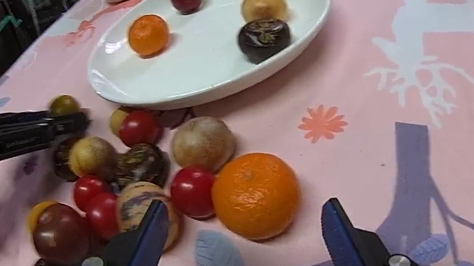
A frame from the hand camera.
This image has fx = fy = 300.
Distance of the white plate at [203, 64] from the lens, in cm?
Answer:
26.9 cm
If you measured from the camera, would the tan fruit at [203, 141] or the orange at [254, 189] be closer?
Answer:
The orange
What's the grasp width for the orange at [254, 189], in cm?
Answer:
4.5 cm
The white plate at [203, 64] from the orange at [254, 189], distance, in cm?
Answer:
16.0 cm
